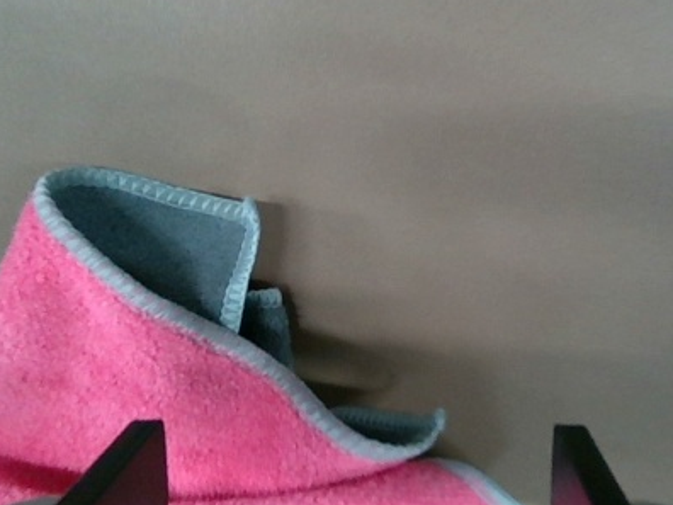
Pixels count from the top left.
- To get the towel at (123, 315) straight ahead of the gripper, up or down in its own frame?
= up
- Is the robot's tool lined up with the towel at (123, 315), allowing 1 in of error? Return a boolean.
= False
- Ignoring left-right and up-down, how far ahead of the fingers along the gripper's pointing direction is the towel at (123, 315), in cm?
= 2.5
